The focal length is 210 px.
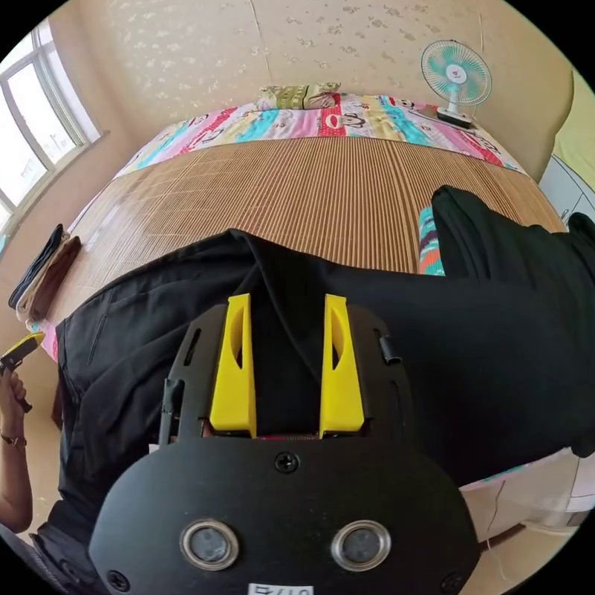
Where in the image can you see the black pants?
(450, 353)

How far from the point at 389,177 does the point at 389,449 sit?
1.717 feet

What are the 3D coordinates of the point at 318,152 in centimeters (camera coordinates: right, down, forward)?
(6.2, -40.2, 49.9)

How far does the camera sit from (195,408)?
2.31 inches

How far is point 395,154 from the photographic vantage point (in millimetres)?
468

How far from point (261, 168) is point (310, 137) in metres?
0.23

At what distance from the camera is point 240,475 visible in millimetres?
39

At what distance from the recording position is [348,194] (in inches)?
15.43

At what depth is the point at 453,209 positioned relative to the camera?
0.22 m

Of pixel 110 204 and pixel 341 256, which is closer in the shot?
pixel 341 256

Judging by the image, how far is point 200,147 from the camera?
0.66 m

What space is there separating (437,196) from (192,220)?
480mm

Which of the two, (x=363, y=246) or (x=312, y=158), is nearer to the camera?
(x=363, y=246)

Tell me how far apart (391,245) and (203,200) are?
0.44m

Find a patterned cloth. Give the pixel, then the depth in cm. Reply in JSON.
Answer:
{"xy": [428, 246], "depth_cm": 24.8}

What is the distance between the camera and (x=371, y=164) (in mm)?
442

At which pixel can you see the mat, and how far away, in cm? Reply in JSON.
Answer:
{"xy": [287, 191], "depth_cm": 42.0}

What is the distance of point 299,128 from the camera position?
2.052 ft

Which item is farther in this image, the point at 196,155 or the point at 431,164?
the point at 196,155

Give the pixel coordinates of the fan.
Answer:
[455, 76]

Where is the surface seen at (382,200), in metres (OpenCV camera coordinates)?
(0.171, -0.193, 0.374)
